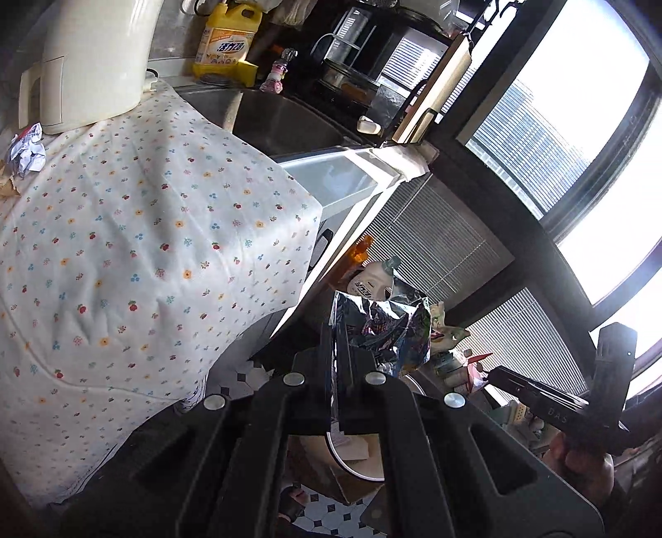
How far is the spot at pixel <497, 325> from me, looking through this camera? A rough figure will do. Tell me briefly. Somewhere near 76 centimeters.
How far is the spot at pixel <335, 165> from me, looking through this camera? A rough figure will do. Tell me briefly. Somewhere near 39 centimeters.
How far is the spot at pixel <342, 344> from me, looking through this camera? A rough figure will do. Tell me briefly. Somewhere near 10 centimeters.
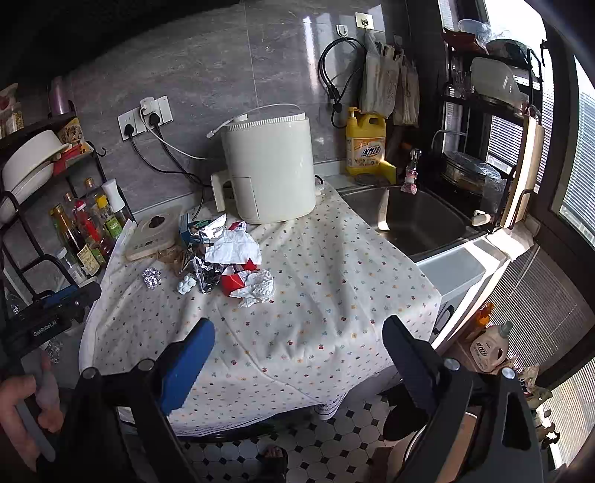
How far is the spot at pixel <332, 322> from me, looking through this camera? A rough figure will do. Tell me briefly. Somewhere near 33 centimeters.
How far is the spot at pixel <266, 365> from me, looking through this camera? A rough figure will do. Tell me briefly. Somewhere near 30 centimeters.
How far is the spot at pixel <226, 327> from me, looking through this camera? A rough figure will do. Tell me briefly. Somewhere near 35 centimeters.
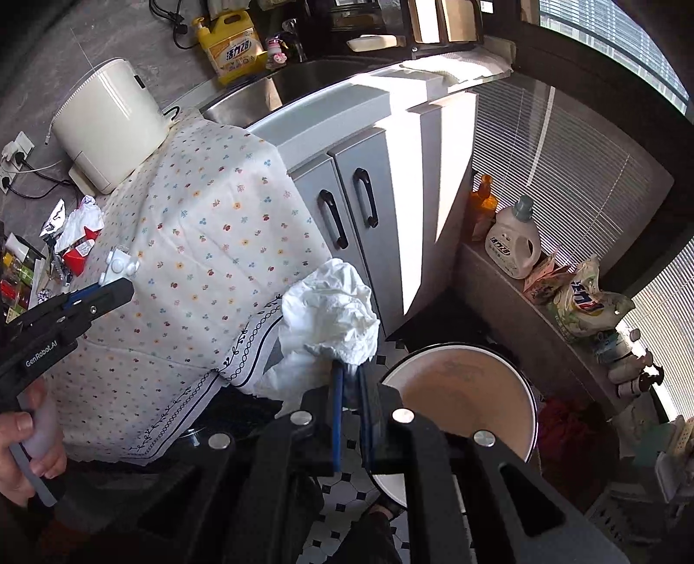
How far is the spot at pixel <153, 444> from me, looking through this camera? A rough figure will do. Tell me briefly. Somewhere near 39 centimeters.
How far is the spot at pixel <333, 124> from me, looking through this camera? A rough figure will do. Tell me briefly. Somewhere near 25 centimeters.
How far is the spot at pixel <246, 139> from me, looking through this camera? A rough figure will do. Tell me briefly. Somewhere near 25 centimeters.
